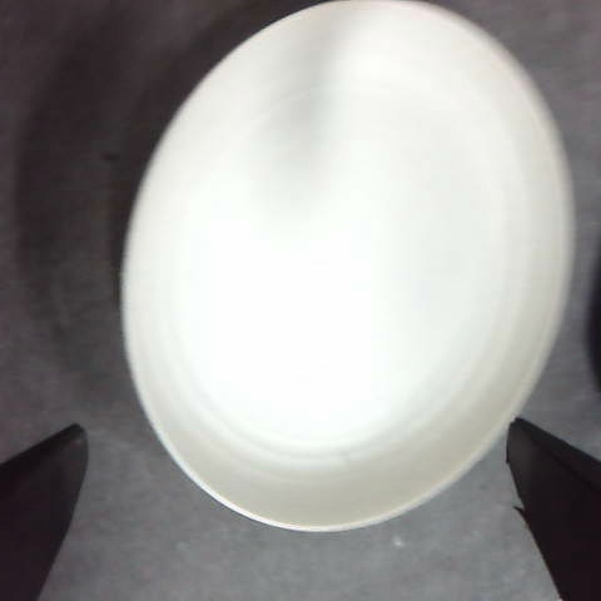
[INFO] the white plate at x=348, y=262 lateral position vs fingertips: 20mm to the right.
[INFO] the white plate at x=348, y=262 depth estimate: 241mm.
